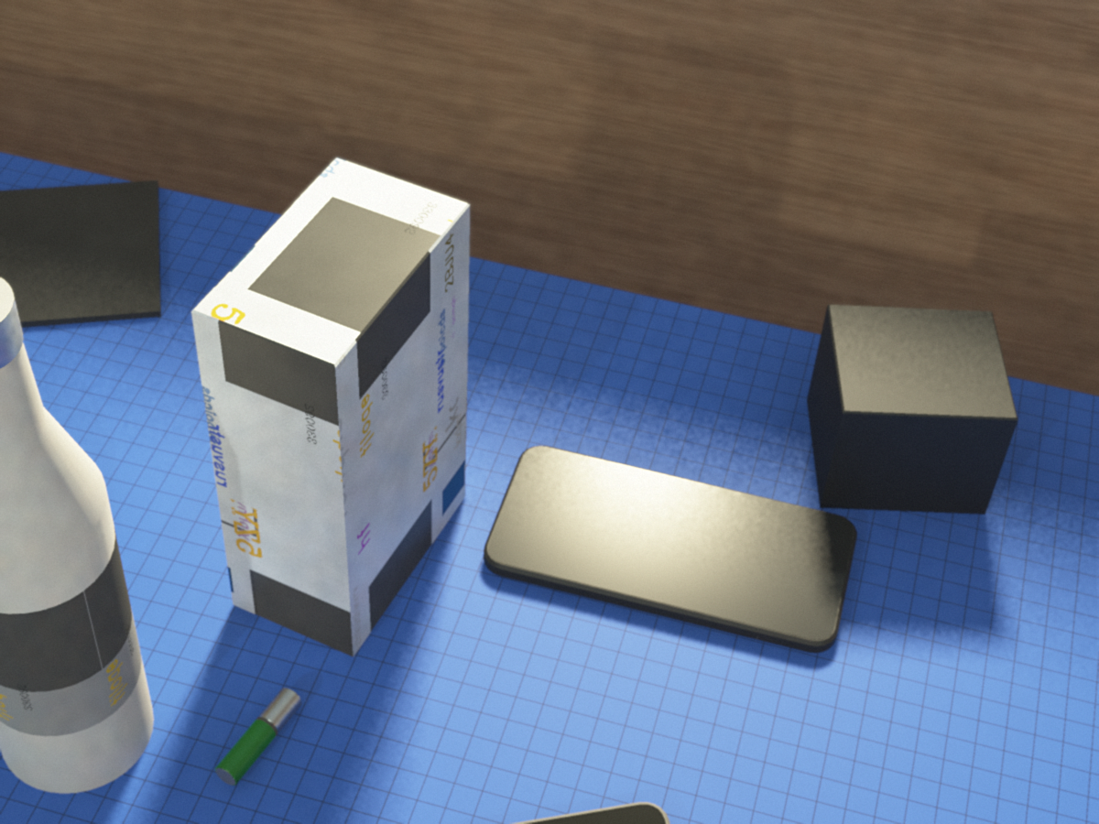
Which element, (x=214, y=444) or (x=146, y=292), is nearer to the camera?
(x=214, y=444)

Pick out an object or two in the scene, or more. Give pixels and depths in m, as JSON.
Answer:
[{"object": "phone", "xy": [674, 547], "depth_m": 0.765}]

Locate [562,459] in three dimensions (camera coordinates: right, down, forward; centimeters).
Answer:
(0.6, 2.2, 79.8)

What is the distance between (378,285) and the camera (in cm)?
63.2

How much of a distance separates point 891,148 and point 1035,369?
18.5cm

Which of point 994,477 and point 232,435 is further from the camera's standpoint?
point 994,477

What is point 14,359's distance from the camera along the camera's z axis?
21.27 inches

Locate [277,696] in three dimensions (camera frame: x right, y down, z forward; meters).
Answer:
(-0.109, 0.114, 0.700)

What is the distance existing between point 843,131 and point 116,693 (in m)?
0.55

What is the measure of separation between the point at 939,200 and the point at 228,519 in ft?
1.67

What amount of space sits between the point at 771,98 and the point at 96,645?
0.55 meters

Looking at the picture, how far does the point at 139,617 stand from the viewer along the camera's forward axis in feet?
2.41

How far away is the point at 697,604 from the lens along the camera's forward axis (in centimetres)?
74.3

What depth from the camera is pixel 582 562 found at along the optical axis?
0.76 m

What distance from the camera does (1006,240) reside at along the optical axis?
1.03 m

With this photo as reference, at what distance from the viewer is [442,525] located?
774 mm

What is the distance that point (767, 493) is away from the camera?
0.80 m

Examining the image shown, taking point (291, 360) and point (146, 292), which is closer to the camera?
point (291, 360)
